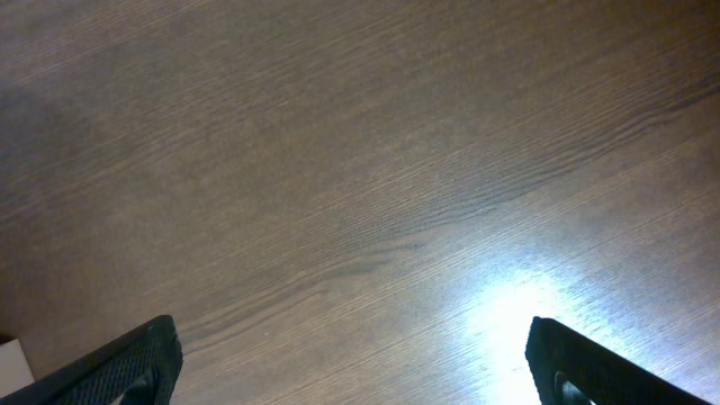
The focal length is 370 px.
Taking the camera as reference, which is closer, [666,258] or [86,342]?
[86,342]

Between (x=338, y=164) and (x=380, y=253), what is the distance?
0.09 meters

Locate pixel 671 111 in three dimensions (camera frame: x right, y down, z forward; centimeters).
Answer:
(31.3, -8.9, 36.0)

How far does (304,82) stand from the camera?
12.92 inches

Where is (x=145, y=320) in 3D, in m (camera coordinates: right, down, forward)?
(-0.188, 0.106, 0.322)

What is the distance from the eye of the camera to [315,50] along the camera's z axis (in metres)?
0.33

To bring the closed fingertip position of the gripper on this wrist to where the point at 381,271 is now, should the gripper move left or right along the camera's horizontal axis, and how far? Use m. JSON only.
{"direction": "right", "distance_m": 0.024}

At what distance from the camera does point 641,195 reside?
359mm

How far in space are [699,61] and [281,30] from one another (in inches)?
16.13

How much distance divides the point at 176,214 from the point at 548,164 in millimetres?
349

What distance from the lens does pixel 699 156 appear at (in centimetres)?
36.4

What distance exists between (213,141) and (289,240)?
0.11 meters

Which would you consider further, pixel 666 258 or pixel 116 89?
pixel 666 258

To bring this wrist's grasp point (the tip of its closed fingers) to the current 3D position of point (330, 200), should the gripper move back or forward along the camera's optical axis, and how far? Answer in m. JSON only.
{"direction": "forward", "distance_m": 0.238}

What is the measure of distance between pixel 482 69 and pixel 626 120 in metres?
0.15

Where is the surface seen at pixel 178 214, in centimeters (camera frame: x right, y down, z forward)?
(-15.8, 1.2, 32.2)

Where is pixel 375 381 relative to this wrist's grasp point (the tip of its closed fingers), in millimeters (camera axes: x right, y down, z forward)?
(18, 135, 246)

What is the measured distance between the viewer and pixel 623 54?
35.4cm

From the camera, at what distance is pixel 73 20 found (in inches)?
12.22

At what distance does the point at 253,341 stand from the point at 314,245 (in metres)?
0.10

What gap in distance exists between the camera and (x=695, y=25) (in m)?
0.36

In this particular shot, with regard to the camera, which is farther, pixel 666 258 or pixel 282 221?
pixel 666 258

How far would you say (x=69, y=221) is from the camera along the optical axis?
0.32 metres

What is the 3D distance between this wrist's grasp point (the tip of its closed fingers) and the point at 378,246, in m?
0.24

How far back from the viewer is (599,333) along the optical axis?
35.9cm
